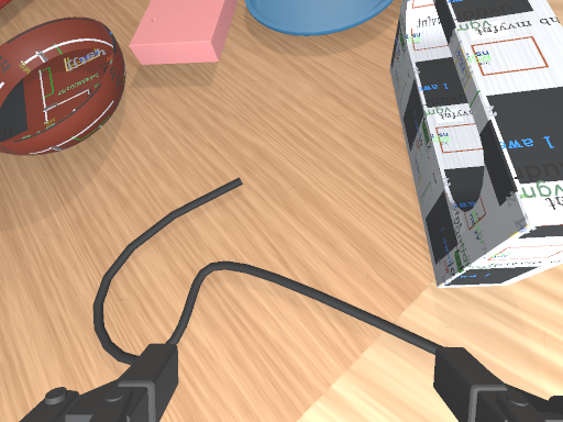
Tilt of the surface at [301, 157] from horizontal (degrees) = 0
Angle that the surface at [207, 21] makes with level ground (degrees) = 0
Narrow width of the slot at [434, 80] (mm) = 35
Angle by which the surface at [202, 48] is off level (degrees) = 90
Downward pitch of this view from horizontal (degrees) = 63
